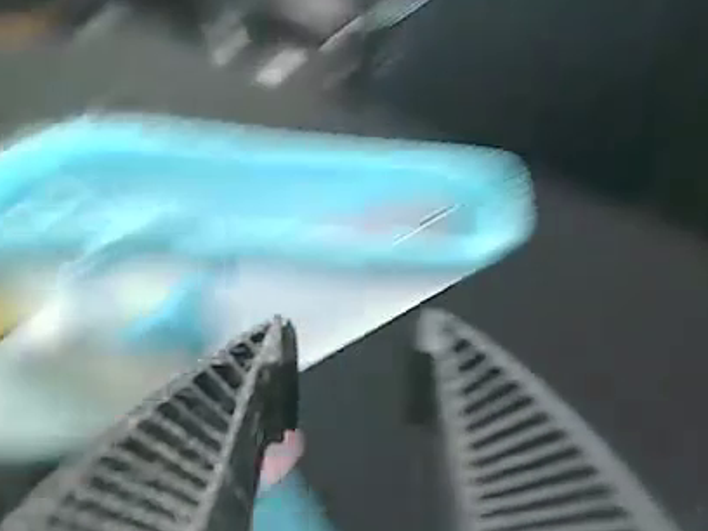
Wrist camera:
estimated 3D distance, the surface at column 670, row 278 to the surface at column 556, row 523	395 mm
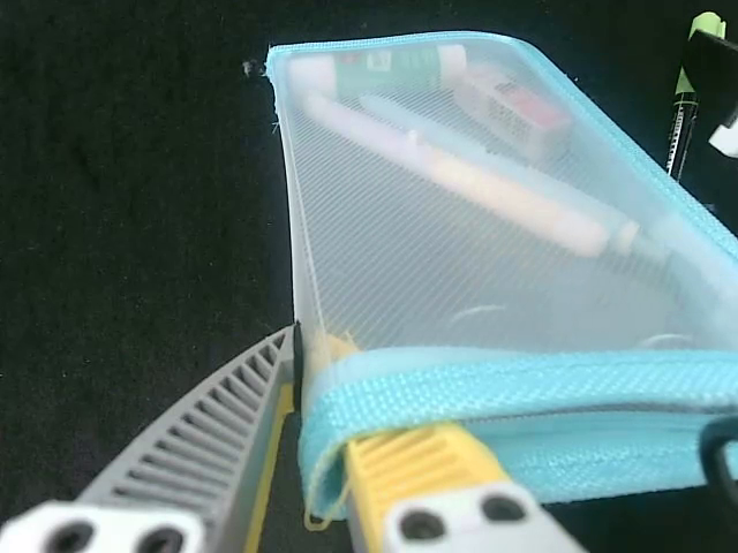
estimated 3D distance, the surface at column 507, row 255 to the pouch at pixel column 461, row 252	18 mm
